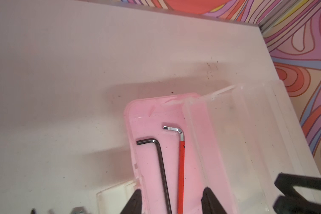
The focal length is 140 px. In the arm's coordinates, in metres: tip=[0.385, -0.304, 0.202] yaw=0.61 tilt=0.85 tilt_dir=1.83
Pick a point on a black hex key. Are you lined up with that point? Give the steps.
Black hex key: pixel (162, 168)
Spot straight below the gripper: (138, 182)
Offset right in the picture ≈ 0.056 m
Offset up in the picture ≈ 0.017 m
Picture right, in the arm's axes = (cos(yaw), sin(yaw)) = (cos(0.61), sin(0.61)) = (0.820, 0.573)
Picture up, in the arm's axes = (-sin(yaw), cos(yaw)) = (-0.573, 0.820)
Move = offset right × picture right + offset up × picture up = 0.056 × (0.820, 0.573) + 0.017 × (-0.573, 0.820) = (0.036, 0.046) m
New position = tip + move = (0.385, -0.304) + (0.036, 0.046) = (0.421, -0.258) m
Length of the move = √(0.036² + 0.046²) = 0.058 m
Lined up (within 0.02 m)? 0.058 ≥ 0.02, so no
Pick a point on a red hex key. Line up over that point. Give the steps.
Red hex key: pixel (181, 174)
Spot straight below the gripper: (138, 182)
Offset right in the picture ≈ 0.096 m
Offset up in the picture ≈ 0.005 m
Picture right, in the arm's axes = (cos(yaw), sin(yaw)) = (cos(0.61), sin(0.61)) = (0.820, 0.573)
Picture up, in the arm's axes = (-sin(yaw), cos(yaw)) = (-0.573, 0.820)
Move = offset right × picture right + offset up × picture up = 0.096 × (0.820, 0.573) + 0.005 × (-0.573, 0.820) = (0.076, 0.059) m
New position = tip + move = (0.385, -0.304) + (0.076, 0.059) = (0.461, -0.245) m
Length of the move = √(0.076² + 0.059²) = 0.096 m
Already lined up (within 0.02 m)? 0.096 ≥ 0.02, so no
